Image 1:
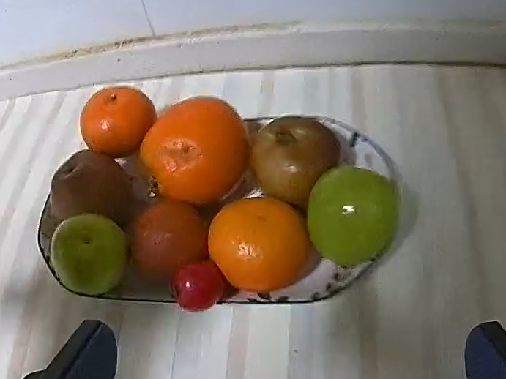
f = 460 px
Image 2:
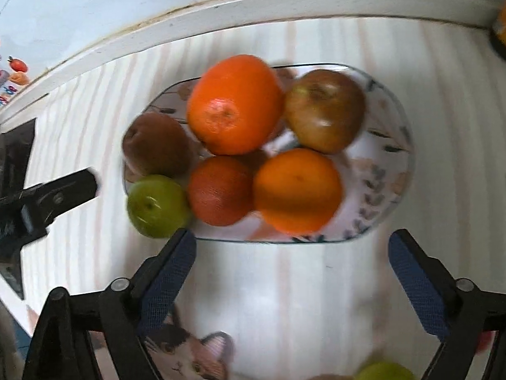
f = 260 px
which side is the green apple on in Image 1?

right

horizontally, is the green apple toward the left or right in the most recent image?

left

